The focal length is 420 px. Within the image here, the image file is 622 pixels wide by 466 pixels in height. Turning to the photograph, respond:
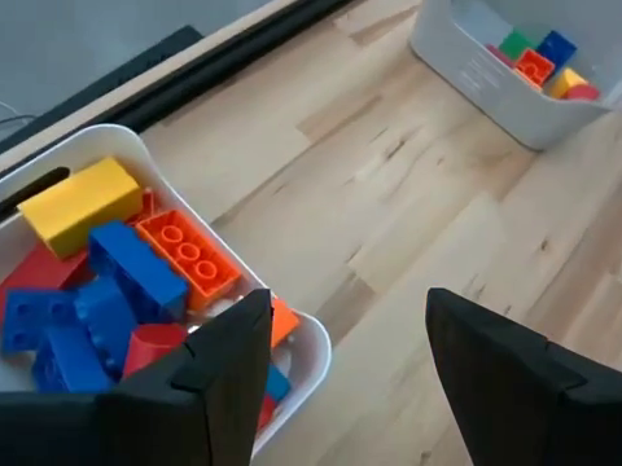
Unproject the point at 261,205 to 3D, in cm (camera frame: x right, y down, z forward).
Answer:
(-4.0, -2.2, 33.7)

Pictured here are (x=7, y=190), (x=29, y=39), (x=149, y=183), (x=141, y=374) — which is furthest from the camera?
(x=29, y=39)

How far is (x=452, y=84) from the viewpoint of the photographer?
418mm

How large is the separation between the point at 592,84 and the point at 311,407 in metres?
0.423

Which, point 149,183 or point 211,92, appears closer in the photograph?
point 149,183

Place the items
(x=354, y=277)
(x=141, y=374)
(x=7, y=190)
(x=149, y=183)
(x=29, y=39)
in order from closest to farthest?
1. (x=141, y=374)
2. (x=7, y=190)
3. (x=149, y=183)
4. (x=354, y=277)
5. (x=29, y=39)

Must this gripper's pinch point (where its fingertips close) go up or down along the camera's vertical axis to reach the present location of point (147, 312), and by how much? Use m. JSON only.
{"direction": "down", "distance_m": 0.025}

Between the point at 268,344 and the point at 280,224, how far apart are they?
240 millimetres

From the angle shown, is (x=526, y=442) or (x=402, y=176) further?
(x=402, y=176)

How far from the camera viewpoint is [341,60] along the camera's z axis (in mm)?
406

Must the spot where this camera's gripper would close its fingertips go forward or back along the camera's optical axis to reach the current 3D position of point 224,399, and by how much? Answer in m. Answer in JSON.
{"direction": "back", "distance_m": 0.042}

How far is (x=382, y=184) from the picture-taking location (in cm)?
36.5

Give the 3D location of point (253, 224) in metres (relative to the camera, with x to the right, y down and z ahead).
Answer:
(-0.045, -0.007, 0.329)

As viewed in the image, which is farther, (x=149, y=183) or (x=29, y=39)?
(x=29, y=39)

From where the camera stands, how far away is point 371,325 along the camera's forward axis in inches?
12.54

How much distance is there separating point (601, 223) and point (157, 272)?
39.8 centimetres

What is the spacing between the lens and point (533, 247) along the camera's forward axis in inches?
14.61

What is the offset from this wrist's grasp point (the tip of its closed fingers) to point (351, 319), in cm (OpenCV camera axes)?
(2.1, 4.5, 20.8)

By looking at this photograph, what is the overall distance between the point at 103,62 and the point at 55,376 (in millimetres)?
1394

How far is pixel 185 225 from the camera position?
26.8 centimetres

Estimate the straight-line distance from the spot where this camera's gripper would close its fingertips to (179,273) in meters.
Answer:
0.170

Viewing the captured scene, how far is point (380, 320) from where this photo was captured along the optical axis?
0.321 m

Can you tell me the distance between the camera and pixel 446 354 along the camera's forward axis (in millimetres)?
93

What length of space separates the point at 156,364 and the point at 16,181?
0.220 metres

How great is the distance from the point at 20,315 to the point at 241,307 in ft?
0.640

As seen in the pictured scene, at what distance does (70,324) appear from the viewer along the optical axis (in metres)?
0.226

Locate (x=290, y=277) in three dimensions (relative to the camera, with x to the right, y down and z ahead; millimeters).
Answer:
(-15, 34, 320)
